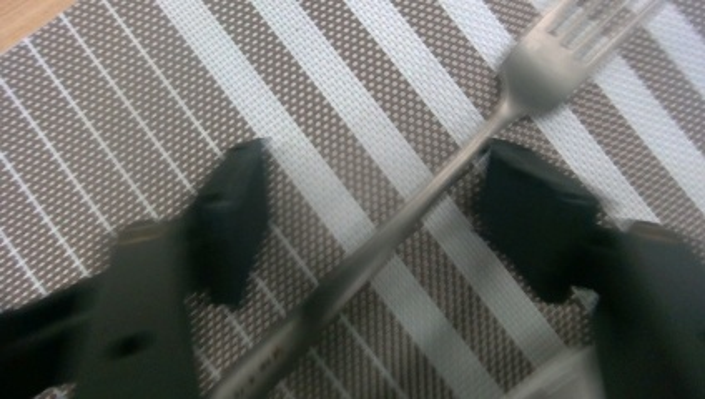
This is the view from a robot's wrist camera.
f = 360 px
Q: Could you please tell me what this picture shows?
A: A metal fork lies diagonally across a brown-and-white striped woven placemat, with the dark fingers of a gripper on either side of it.
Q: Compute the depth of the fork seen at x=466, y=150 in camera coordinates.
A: 10.9 cm.
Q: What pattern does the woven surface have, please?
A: Light and dark stripes
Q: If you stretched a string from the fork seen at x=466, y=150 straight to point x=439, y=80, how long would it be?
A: 2.3 cm.
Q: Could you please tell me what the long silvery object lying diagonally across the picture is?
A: The long silvery object is a fork.
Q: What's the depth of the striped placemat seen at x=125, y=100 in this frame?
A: 11.0 cm.
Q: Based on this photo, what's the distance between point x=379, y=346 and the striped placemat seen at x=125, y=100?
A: 10.8 cm.
